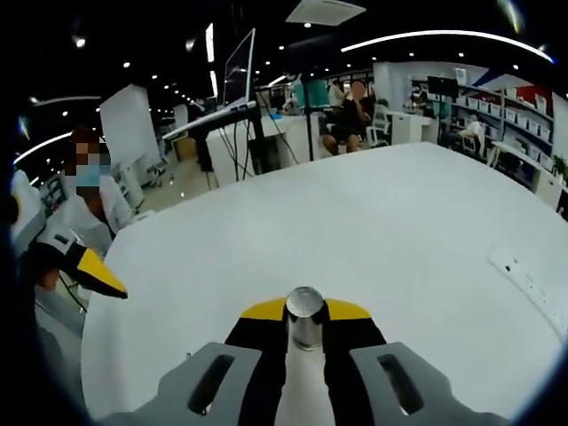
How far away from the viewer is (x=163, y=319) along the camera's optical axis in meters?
0.140

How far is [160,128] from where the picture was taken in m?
3.428

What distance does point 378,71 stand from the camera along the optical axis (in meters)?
3.658

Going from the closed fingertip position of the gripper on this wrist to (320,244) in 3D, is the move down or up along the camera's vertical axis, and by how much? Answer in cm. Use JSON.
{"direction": "up", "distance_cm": 2.9}

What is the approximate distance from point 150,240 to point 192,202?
13.4 centimetres

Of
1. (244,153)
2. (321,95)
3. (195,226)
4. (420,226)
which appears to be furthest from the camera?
(244,153)

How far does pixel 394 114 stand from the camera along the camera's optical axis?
2601mm

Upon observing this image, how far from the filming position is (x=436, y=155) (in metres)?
0.487

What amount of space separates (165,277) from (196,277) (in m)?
0.052

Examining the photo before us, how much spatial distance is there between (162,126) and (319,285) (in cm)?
530.4

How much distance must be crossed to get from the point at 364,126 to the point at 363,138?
0.484 feet

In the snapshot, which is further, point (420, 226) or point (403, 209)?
point (403, 209)

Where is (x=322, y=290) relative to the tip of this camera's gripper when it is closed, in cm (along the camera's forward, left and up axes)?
(4.1, -2.1, -0.8)

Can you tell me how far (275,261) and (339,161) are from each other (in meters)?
0.351

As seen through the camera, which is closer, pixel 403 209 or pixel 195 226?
pixel 403 209

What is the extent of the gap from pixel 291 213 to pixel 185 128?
0.345m

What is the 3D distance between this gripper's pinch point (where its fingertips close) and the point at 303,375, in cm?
6.0

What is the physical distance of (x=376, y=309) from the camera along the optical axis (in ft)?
0.460

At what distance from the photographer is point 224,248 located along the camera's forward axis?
232 millimetres

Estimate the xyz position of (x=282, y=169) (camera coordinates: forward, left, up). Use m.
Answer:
(0.450, 0.032, 0.114)

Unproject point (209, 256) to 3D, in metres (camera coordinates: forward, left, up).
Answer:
(0.221, 0.112, -0.051)

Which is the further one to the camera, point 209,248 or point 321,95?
point 321,95

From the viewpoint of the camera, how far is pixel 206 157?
306.8 centimetres

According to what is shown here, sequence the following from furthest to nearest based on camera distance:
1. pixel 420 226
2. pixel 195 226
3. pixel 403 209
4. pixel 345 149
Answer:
pixel 345 149
pixel 195 226
pixel 403 209
pixel 420 226

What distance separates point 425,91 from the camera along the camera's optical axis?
105.86 inches

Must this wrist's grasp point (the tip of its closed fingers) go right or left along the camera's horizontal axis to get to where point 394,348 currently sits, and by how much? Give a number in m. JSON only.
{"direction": "right", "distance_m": 0.031}

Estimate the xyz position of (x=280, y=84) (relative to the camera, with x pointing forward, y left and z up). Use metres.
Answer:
(3.894, 0.398, 3.338)
